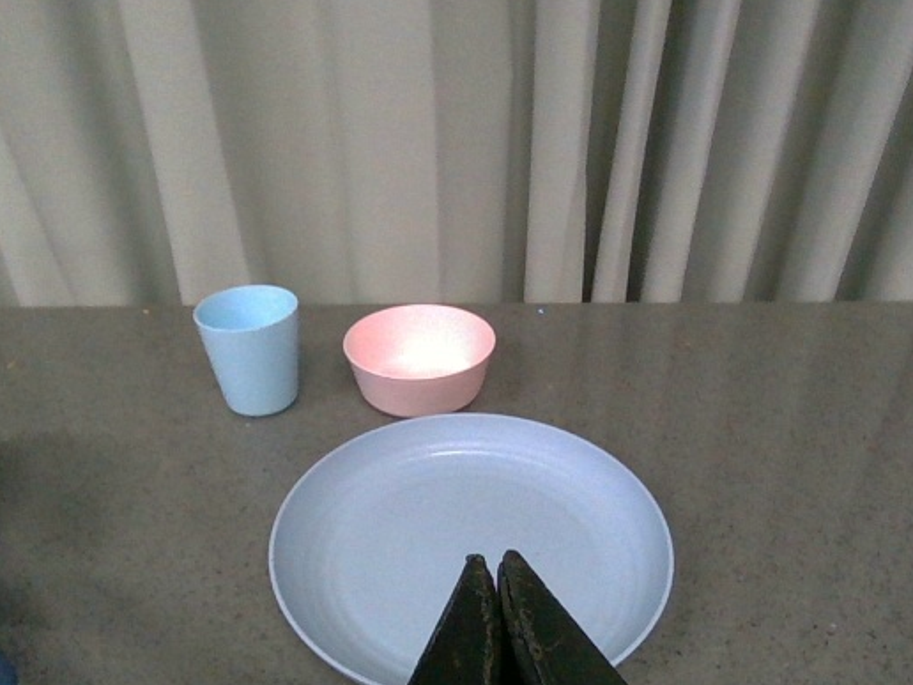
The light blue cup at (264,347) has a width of 6.6 cm.
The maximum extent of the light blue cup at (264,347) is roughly 10.5 cm.
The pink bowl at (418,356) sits 61.6 cm from the camera.
